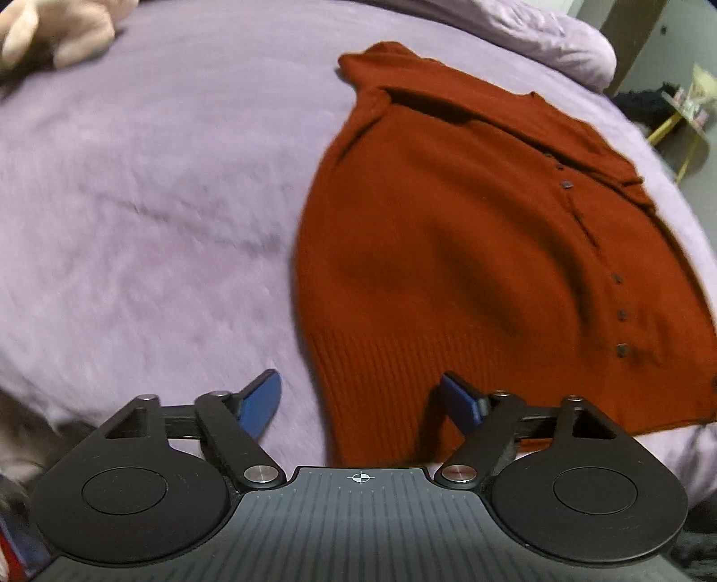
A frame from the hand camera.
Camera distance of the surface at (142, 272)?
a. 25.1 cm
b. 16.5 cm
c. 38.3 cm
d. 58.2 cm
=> b.
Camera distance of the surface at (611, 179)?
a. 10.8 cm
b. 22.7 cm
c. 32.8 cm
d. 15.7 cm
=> c.
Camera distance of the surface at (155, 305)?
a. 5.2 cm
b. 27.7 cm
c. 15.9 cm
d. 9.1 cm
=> c.
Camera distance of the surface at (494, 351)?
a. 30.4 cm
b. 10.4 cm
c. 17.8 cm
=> c.
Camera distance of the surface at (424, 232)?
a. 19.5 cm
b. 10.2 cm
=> a.
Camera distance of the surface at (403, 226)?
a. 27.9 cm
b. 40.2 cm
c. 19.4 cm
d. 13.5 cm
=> c.
